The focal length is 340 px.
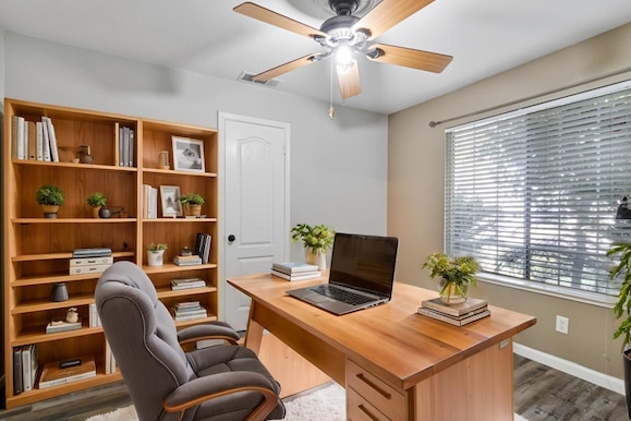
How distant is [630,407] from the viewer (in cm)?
197

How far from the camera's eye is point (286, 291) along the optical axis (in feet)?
6.30

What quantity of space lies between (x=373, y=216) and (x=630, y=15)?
2808mm

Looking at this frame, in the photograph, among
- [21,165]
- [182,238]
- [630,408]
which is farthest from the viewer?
[182,238]

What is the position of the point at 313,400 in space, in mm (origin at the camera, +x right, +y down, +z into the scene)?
(-13, 1241, 2202)

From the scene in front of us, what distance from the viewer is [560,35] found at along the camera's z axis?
7.80 ft

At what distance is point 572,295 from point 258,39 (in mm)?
3053

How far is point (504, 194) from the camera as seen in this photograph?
3084mm

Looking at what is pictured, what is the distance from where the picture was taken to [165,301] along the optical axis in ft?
9.73

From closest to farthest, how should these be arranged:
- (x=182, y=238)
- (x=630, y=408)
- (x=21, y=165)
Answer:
(x=630, y=408) < (x=21, y=165) < (x=182, y=238)

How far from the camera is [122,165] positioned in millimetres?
2631

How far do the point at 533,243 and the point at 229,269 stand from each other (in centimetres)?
274

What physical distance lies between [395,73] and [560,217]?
1840 millimetres

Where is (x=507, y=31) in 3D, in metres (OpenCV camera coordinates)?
(1.33, -1.24, 2.31)

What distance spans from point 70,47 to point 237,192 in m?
1.68

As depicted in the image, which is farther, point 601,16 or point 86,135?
point 86,135

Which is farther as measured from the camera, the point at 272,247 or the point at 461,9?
the point at 272,247

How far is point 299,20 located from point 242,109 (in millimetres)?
1333

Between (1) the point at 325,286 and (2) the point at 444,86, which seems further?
(2) the point at 444,86

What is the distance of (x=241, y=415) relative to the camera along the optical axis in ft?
4.31

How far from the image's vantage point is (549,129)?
2.74 metres

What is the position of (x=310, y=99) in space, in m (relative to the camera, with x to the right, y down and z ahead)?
(-0.06, -1.22, 3.75)

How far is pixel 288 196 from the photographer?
3.58m
